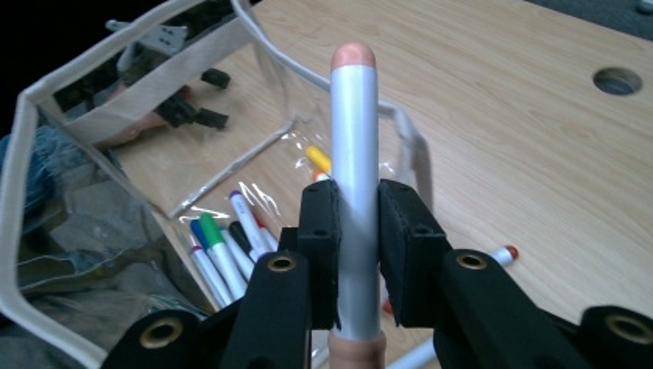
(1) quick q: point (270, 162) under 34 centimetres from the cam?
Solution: no
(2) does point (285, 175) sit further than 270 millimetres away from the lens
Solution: yes
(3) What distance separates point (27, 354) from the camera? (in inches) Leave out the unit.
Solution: 11.8
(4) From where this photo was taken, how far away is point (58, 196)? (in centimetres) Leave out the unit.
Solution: 44.5
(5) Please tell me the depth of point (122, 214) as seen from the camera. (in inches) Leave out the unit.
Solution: 17.2
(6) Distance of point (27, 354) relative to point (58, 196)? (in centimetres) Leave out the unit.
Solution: 21.8
